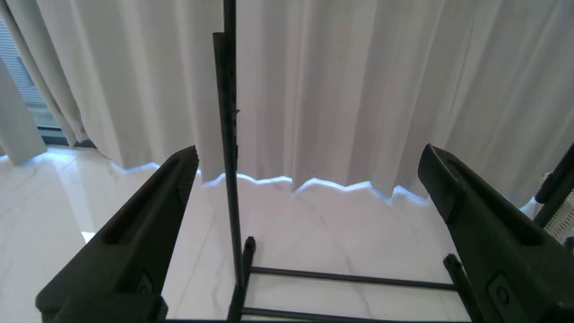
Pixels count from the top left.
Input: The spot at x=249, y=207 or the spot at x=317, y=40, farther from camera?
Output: The spot at x=249, y=207.
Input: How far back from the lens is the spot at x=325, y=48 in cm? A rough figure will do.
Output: 107 centimetres.
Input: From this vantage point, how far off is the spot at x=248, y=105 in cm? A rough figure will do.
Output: 120 centimetres.
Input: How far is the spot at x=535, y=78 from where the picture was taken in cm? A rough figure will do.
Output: 106 centimetres.
